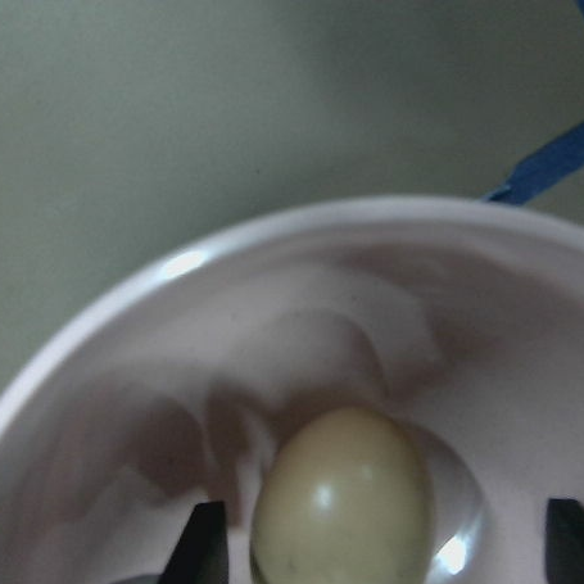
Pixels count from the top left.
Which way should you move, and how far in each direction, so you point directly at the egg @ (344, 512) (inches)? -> left by 0.4 in, then up by 0.7 in
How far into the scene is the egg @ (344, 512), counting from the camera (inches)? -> roughly 5.0 in
